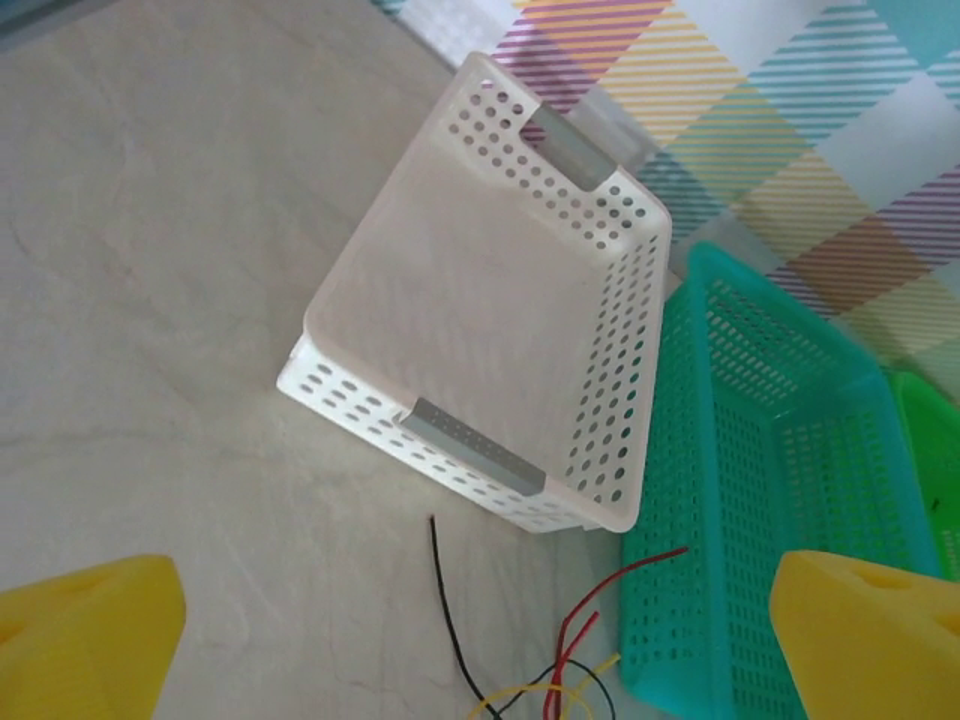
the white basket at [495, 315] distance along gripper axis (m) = 0.344
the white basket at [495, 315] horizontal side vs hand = right
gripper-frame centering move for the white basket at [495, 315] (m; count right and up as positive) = 0.018, -0.090
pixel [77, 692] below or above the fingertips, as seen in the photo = below
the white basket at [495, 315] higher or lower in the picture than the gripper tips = higher
